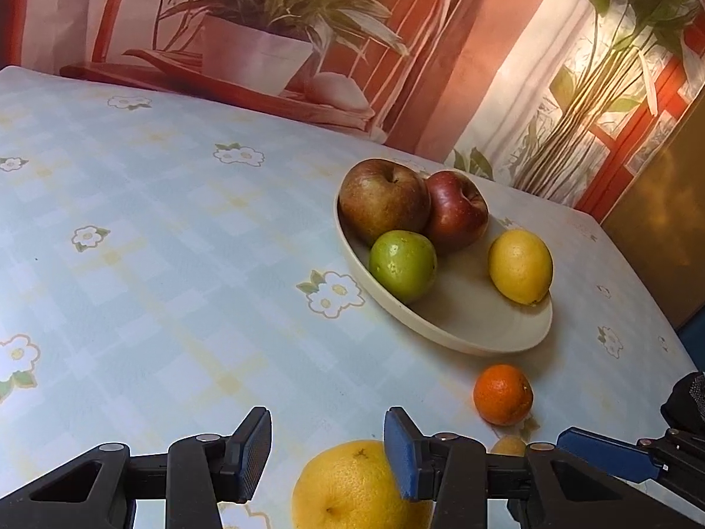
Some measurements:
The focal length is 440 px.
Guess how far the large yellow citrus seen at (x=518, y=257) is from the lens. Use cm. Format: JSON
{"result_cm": 32.0}
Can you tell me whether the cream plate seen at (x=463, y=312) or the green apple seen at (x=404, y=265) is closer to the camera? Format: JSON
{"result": "green apple"}
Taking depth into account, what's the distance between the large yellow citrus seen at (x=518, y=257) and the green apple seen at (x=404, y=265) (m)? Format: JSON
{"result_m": 0.115}
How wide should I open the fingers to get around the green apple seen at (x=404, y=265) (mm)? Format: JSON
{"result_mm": 46}
